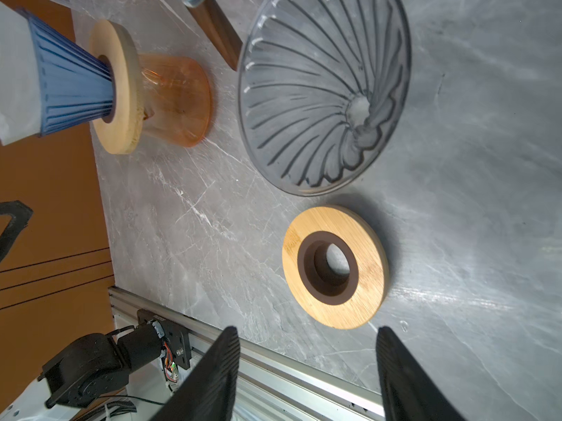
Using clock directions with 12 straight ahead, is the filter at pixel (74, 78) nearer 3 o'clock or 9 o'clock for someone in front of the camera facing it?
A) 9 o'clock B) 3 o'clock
B
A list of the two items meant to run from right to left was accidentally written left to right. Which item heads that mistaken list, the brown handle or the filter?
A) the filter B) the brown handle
A
